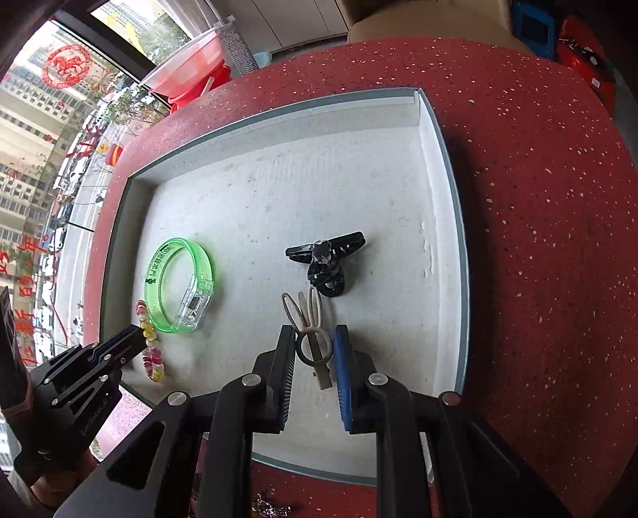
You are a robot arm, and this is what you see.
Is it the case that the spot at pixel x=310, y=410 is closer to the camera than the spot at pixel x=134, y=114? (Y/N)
Y

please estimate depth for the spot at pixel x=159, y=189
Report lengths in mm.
The distance between the lens and the spot at pixel x=159, y=189 is 219mm.

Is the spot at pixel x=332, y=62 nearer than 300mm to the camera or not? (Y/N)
Y

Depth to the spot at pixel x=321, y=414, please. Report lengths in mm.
The spot at pixel x=321, y=414 lies at roughly 124mm from the camera.

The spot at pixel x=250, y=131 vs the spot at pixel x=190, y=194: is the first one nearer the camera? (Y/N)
Y

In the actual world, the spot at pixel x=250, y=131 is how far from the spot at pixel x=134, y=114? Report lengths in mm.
The actual distance between the spot at pixel x=250, y=131 and the spot at pixel x=134, y=114 is close to 3485mm.

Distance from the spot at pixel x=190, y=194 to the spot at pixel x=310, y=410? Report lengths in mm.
The Euclidean distance from the spot at pixel x=310, y=410 to the spot at pixel x=190, y=194 measures 199mm.

